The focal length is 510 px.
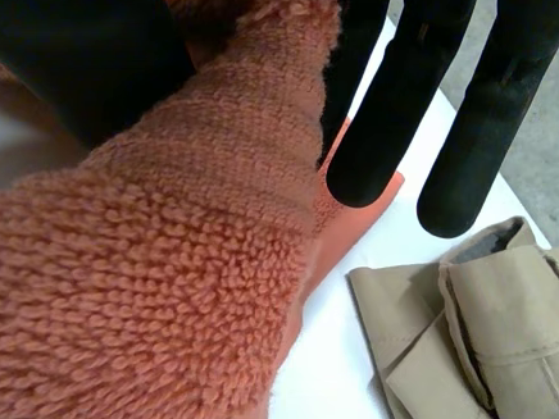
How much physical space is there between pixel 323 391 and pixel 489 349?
2.40 inches

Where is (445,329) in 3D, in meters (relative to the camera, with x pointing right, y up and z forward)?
(0.067, -0.049, 0.202)

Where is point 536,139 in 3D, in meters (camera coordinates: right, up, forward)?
(0.274, 0.075, 0.531)

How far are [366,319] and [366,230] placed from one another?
0.185 feet

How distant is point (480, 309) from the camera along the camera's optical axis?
0.583 ft

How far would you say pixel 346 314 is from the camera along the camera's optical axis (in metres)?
0.205

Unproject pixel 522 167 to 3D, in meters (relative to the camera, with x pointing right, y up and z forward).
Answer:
(0.266, 0.046, 0.546)

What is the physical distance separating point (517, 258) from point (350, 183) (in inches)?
3.26

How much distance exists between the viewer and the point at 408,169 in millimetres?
345

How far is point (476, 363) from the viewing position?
0.615 ft

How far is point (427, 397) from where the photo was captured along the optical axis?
0.180m

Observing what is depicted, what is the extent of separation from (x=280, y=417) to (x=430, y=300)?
0.089m

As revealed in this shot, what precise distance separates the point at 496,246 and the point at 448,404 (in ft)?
0.517

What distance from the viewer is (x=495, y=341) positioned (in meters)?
0.175

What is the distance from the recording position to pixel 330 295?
0.678ft

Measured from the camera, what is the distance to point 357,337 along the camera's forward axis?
20.2 centimetres

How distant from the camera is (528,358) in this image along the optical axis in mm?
169
